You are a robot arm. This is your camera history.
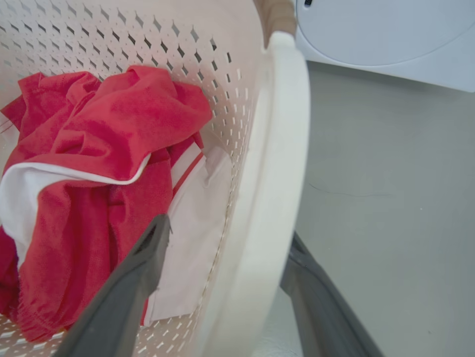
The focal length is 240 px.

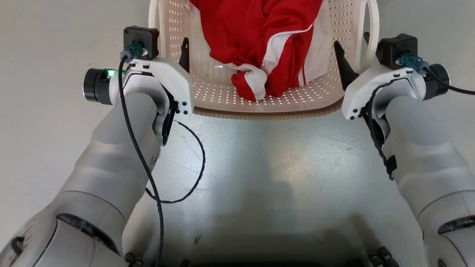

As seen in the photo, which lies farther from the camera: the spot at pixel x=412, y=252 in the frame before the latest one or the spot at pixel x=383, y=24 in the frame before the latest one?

the spot at pixel x=412, y=252 in the frame before the latest one

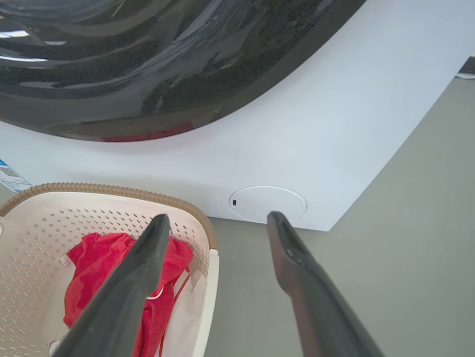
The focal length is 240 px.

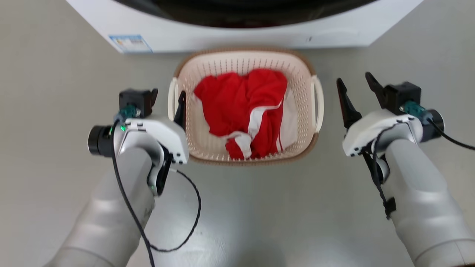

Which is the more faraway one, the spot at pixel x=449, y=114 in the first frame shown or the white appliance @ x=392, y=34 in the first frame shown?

the spot at pixel x=449, y=114 in the first frame shown

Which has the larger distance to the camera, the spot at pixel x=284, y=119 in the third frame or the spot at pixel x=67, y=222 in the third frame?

the spot at pixel x=67, y=222 in the third frame

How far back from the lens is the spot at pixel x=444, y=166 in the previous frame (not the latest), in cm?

48.3 cm

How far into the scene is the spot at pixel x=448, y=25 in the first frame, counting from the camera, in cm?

14.9 cm

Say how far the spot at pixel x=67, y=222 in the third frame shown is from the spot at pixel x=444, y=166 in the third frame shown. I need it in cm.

65.8 cm

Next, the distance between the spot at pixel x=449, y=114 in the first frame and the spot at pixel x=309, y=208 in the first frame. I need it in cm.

14.5 cm

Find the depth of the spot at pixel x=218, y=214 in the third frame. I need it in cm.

39.1 cm

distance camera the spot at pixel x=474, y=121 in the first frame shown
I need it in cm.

21.6 cm

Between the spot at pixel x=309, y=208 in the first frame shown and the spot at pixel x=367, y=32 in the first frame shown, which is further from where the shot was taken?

the spot at pixel x=309, y=208 in the first frame shown

